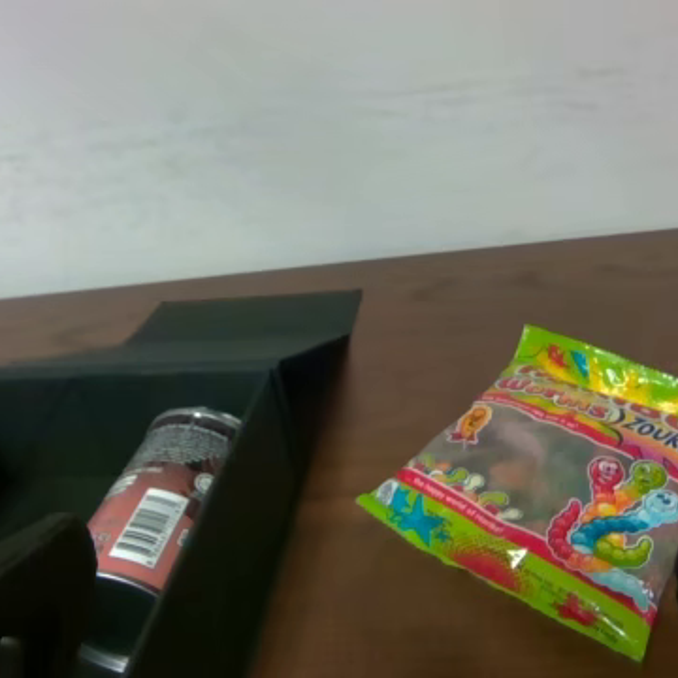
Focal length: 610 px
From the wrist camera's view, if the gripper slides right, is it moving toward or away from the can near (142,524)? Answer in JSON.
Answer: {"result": "away from"}
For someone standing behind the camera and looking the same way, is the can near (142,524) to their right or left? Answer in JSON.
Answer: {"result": "left"}
